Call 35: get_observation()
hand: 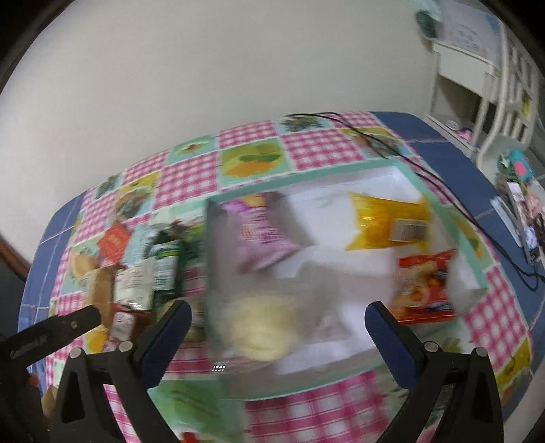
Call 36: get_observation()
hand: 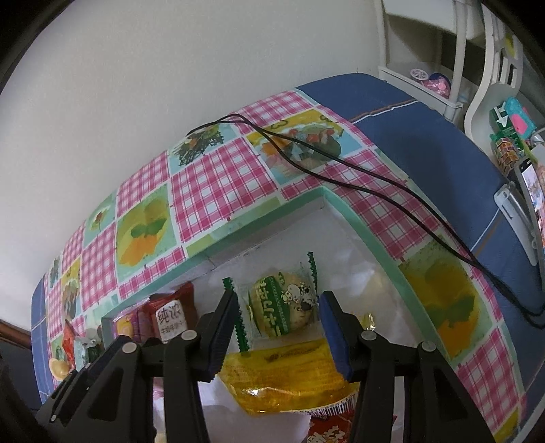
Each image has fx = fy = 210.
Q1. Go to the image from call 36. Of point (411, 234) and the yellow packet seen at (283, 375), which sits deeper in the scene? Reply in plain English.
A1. My answer is point (411, 234).

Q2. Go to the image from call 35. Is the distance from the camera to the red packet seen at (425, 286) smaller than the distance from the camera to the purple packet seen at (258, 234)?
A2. yes

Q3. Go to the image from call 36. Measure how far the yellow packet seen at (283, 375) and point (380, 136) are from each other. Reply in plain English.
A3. 278 mm or so.

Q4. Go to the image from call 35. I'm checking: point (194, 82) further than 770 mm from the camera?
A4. no

